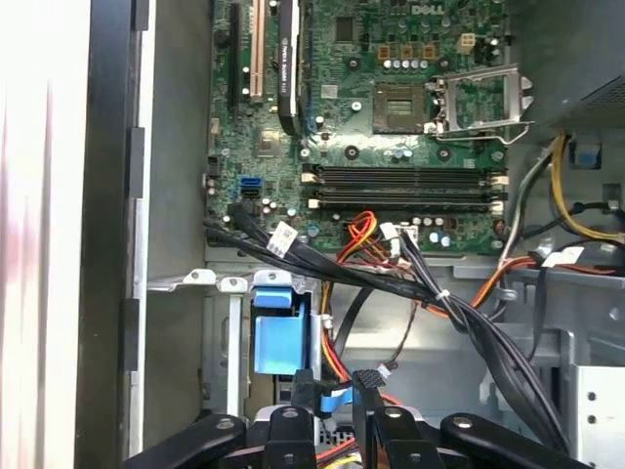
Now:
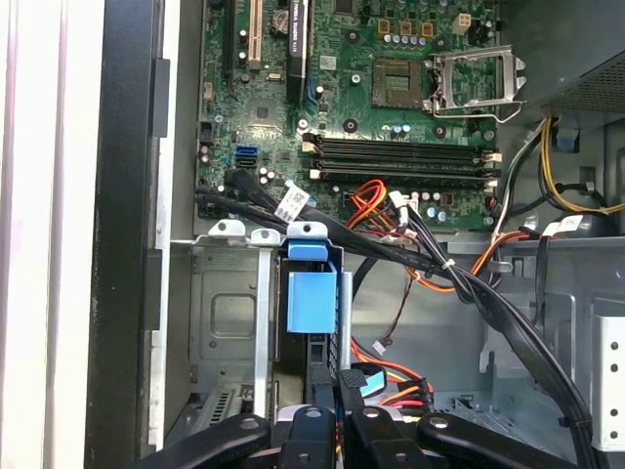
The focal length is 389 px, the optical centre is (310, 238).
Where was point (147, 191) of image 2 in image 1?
[125, 248]
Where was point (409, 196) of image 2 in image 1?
[409, 223]
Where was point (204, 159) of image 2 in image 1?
[211, 192]
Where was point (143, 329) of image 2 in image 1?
[122, 370]
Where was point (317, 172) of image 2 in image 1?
[316, 202]
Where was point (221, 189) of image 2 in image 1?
[227, 219]
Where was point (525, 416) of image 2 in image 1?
hidden
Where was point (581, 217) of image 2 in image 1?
[582, 249]
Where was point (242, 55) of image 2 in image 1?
[245, 90]
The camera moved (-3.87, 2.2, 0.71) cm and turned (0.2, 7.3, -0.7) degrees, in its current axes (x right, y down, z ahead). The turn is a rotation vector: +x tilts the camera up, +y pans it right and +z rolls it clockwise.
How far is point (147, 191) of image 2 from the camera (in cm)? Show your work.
In image 1: (125, 248)
Lens distortion: small
With the camera's turn undone = (125, 248) rotated by (-0.2, -7.3, 0.7) degrees = (60, 247)
Shift in x = 60 - 147 = -87 px
Pixels from centre = 60 - 310 = -250 px
Depth = (focal length * move right - pixels from centre * move ahead) / shift = (389 * (-3.87) - (-250) * 0.71) / (-87) = (-1505.43 - (-177.5)) / (-87) = -1327.93 / (-87) = 15.3 cm
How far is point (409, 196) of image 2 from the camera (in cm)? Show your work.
In image 1: (409, 223)
Lens distortion: small
With the camera's turn undone = (409, 223) rotated by (-0.2, -7.3, 0.7) degrees = (358, 226)
Shift in x = 358 - 409 = -51 px
Pixels from centre = 358 - 310 = 48 px
Depth = (focal length * move right - pixels from centre * move ahead) / shift = (389 * (-3.87) - 48 * 0.71) / (-51) = (-1505.43 - 34.08) / (-51) = -1539.51 / (-51) = 30.2 cm
